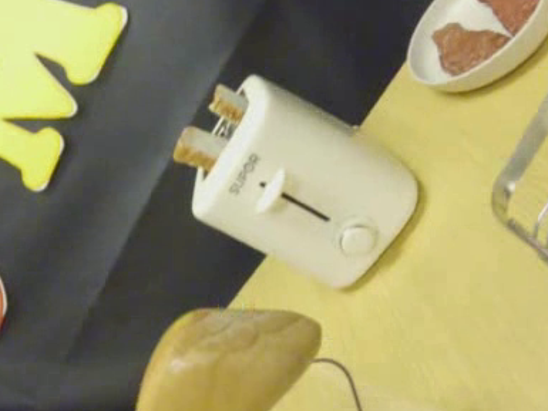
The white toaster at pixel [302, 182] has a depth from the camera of 36.5 cm.
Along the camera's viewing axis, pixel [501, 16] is 40.5 cm out.
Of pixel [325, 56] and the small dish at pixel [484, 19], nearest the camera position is the small dish at pixel [484, 19].
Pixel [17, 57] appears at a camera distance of 62.4 cm.
